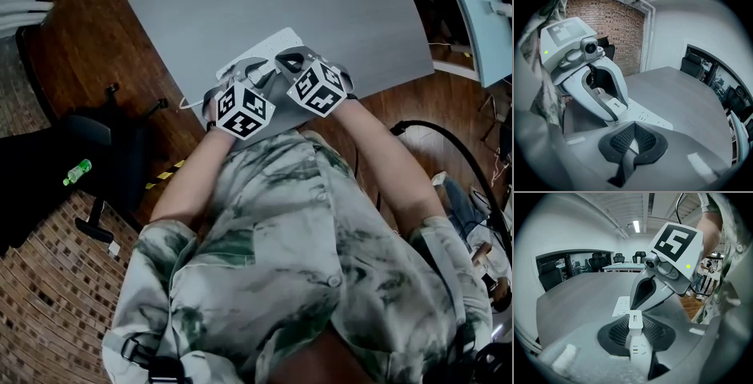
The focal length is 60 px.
How far is the surface at x=619, y=235 located from the surface at x=672, y=325? (in metres) Answer in JSON.
Answer: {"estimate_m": 4.595}
distance camera the surface at x=650, y=268
(in metres) Answer in JSON.
Answer: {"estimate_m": 0.118}
Could you estimate how far the surface at x=628, y=250 is from the camera? (in metres) Answer in JSON.
Answer: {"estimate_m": 3.298}
